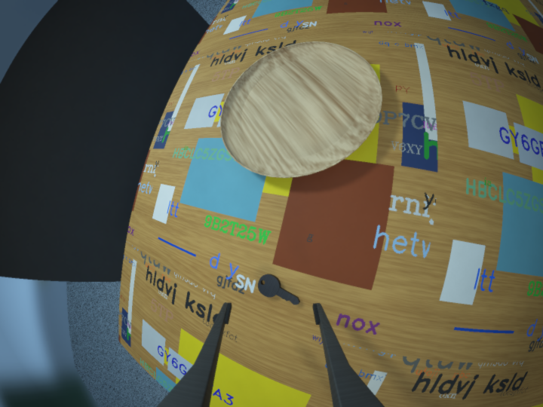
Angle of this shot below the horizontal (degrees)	63
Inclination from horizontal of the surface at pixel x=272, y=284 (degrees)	0
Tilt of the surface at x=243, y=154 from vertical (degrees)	67
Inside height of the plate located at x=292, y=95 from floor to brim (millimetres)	10
